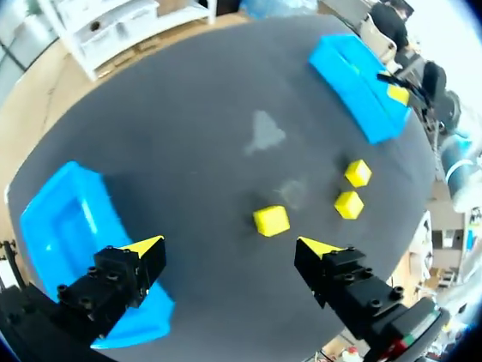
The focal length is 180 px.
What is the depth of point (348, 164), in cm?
26.8
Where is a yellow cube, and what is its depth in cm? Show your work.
Location: (271, 220)
Edges: (266, 206), (276, 234)
Size in the image = sqrt((276 - 266)**2 + (234 - 206)**2) = 30 px
Real size ~ 3.6 cm
Distance = focal length * real size / size in the image = 180 * 3.6 / 30 = 21.6 cm
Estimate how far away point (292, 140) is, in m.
0.262
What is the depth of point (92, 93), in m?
0.238
